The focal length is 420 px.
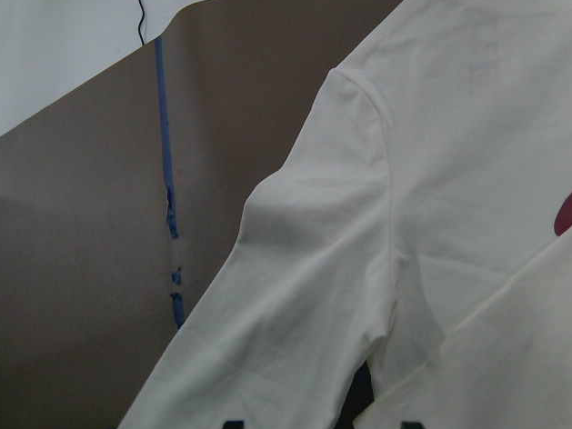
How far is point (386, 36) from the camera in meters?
0.342

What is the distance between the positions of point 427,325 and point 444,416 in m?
0.051

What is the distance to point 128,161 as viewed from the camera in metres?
0.440

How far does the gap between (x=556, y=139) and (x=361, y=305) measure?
6.31 inches

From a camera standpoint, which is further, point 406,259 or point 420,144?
point 420,144

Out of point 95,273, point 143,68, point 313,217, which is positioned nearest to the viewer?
point 313,217

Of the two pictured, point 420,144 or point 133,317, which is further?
point 133,317

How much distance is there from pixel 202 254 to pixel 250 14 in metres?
0.249

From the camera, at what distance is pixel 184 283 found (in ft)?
1.167

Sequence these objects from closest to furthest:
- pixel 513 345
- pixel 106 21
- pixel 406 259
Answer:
pixel 513 345 < pixel 406 259 < pixel 106 21

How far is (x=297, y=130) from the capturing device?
1.159ft

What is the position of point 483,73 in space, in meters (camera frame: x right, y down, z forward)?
(0.139, -0.099, 0.294)

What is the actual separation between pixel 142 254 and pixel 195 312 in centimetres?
8.7

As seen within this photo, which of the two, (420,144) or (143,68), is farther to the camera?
(143,68)

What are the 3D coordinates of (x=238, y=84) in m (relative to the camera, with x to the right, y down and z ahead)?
(-0.045, -0.125, 0.402)

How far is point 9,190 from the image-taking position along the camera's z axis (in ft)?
1.723

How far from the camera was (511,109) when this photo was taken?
278 millimetres

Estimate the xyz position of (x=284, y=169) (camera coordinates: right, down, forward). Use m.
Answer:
(-0.001, -0.037, 0.346)

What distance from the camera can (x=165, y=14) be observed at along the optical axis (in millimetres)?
683

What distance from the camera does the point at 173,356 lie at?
334mm

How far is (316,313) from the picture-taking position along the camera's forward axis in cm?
29.3

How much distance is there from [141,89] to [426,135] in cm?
32.4

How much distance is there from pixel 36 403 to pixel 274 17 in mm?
428
